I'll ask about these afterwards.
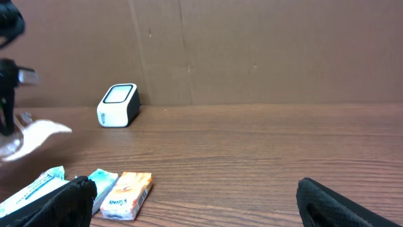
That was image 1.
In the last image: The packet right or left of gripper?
Left.
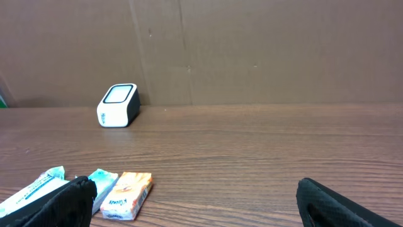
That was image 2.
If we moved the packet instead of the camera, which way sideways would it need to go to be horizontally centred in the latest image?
Right.
